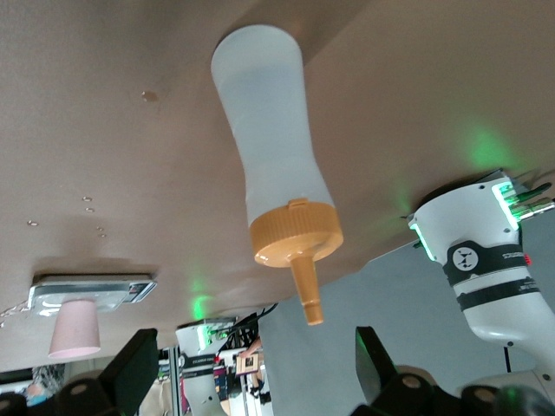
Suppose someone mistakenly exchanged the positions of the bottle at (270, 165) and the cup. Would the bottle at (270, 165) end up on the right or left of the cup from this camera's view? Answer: left
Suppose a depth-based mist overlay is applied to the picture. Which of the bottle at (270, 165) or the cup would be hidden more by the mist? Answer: the cup
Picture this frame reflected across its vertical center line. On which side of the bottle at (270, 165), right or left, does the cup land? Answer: right
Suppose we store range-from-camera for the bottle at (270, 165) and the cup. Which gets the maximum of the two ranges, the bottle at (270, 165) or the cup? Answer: the cup
